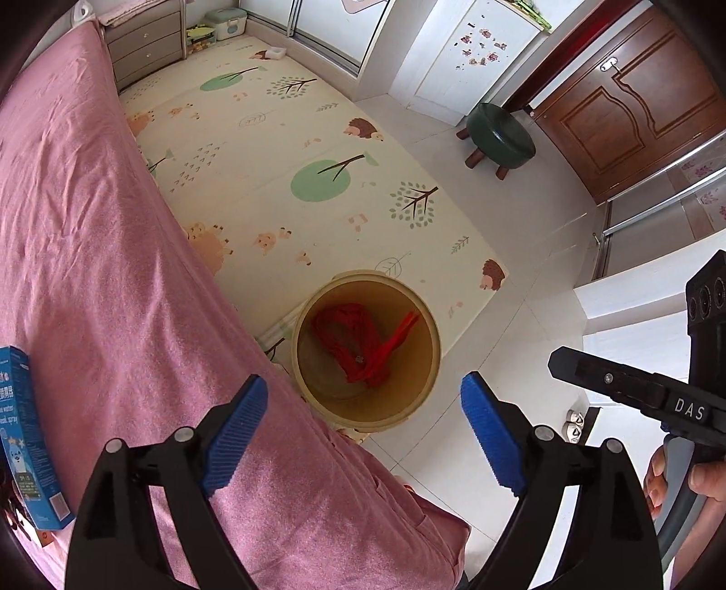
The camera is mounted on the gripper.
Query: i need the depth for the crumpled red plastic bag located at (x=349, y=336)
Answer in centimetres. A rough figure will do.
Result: 71 centimetres.
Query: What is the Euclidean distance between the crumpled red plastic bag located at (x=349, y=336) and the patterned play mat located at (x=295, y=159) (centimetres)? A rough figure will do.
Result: 62 centimetres.
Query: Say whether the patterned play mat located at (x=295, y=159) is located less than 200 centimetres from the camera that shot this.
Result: Yes.
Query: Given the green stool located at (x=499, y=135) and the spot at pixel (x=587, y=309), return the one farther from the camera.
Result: The spot at pixel (x=587, y=309).
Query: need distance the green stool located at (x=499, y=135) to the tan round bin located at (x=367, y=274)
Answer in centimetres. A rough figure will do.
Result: 92 centimetres.
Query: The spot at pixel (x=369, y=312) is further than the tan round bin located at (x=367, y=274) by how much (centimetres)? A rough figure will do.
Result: 19 centimetres.
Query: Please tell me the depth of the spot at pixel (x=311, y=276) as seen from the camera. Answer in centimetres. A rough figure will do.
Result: 77 centimetres.
